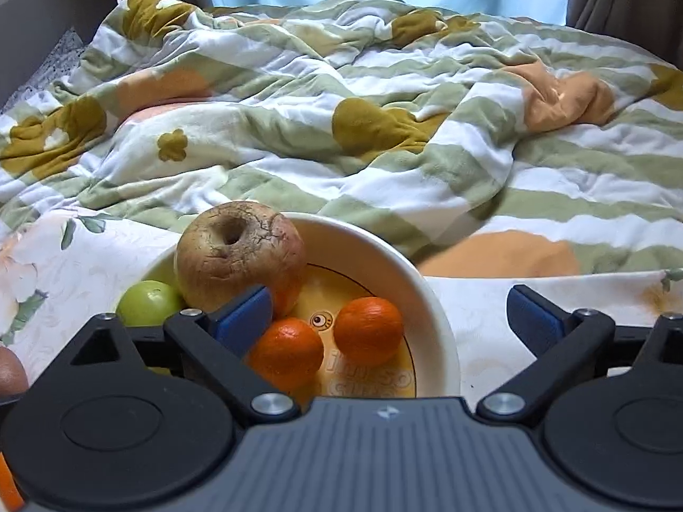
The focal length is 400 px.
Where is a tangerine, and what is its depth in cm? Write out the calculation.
Position in the image: (369, 330)
Edge pixels: (332, 337), (404, 328)
Size in the image = √((404 - 332)² + (337 - 328)²) = 73 px
Actual size ≈ 3.5 cm
Distance = focal length × actual size / size in the image = 400 × 3.5 / 73 = 19.2 cm
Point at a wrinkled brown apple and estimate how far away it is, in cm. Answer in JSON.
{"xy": [240, 259], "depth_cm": 17.4}
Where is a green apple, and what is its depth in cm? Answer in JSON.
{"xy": [148, 302], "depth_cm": 17.0}
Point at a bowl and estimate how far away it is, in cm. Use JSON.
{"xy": [442, 321], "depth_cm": 17.9}
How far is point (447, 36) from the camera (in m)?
0.848
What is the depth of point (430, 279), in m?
0.263
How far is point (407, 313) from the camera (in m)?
0.198
